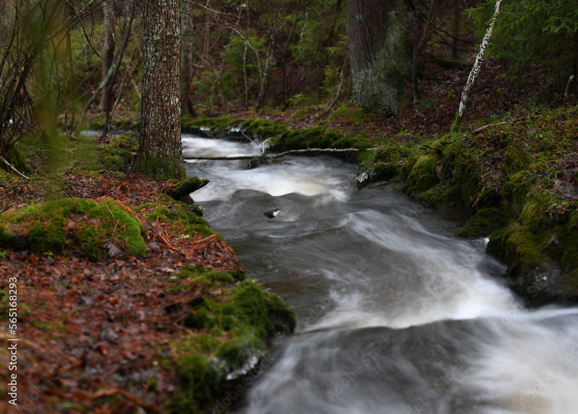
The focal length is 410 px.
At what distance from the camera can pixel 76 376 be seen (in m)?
2.55

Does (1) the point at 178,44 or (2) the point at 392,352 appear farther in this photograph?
(1) the point at 178,44

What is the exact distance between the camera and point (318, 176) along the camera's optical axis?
34.4 ft

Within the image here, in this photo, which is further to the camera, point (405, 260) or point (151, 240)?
point (405, 260)

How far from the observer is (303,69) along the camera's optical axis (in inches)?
839

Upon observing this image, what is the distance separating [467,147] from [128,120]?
1226 centimetres

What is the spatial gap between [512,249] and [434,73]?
8.93 m

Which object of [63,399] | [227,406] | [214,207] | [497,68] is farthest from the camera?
[497,68]

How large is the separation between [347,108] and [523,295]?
357 inches

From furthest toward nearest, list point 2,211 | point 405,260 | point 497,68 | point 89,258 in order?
point 497,68, point 405,260, point 2,211, point 89,258

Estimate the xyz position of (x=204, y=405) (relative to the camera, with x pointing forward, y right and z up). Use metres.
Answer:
(2.87, -0.59, -1.39)

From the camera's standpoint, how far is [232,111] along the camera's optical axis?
19719 mm

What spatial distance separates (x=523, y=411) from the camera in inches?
134

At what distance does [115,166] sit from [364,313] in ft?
18.1

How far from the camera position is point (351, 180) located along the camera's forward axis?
990 centimetres

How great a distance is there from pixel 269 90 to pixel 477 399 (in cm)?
1914

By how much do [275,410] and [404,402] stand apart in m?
1.12

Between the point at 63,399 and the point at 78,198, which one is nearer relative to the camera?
the point at 63,399

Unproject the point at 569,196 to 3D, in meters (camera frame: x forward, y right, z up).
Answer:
(5.23, 3.59, 0.13)

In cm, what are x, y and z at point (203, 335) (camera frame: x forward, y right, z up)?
(319, -67, -100)

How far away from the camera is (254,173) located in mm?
10570

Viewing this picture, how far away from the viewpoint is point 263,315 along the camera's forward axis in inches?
146

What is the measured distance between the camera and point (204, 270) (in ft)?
13.6
